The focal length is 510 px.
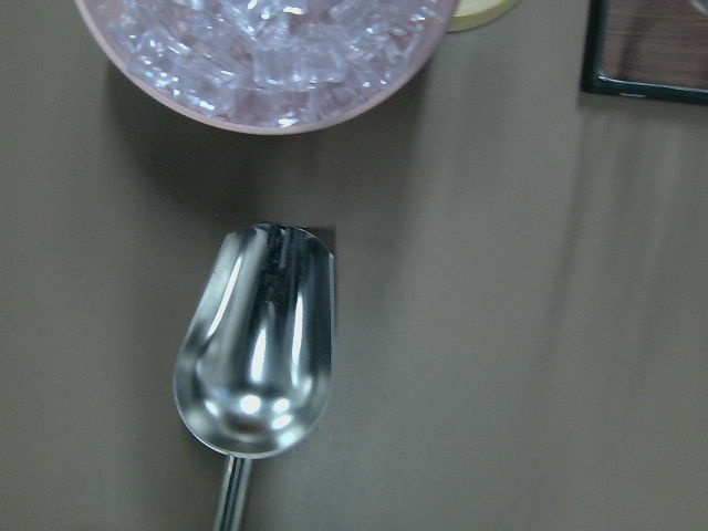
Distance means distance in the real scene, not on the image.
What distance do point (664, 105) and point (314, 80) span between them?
0.255 metres

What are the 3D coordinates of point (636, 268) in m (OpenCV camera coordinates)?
(0.204, 0.003, 0.371)

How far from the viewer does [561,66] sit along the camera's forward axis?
0.357 m

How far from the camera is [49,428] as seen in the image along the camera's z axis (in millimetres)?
353

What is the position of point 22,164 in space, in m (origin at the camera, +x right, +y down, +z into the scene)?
(-0.221, -0.066, 0.339)

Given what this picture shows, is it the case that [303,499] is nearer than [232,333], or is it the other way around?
[232,333]

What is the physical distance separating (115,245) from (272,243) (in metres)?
0.107

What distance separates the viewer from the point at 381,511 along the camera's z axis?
37.3 centimetres

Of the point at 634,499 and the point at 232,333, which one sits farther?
the point at 634,499

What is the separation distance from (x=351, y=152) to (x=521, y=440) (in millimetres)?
243

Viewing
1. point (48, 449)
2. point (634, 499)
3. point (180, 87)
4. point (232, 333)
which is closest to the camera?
point (180, 87)

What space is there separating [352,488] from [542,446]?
0.469 feet

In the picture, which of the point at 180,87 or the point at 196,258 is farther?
the point at 196,258

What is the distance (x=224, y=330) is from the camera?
330mm

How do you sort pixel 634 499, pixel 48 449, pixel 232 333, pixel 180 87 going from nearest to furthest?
pixel 180 87, pixel 232 333, pixel 48 449, pixel 634 499

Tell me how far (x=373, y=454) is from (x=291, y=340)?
107mm

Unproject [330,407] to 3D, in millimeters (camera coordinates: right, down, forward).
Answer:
(-18, 103, 365)

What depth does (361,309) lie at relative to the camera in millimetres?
361

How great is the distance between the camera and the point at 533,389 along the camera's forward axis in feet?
1.224

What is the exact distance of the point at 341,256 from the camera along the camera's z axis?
357 mm

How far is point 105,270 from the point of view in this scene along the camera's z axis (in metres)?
0.348

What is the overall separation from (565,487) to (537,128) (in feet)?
0.866

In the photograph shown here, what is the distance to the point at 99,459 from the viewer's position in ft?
1.171
